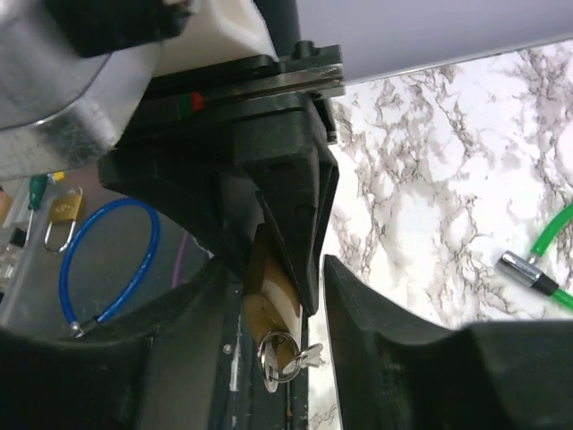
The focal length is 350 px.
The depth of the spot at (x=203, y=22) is 8 cm.
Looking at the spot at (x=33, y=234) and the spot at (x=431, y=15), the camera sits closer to the spot at (x=431, y=15).
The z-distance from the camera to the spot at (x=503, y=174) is 45 cm.
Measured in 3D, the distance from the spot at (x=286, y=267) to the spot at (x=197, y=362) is 7 cm.
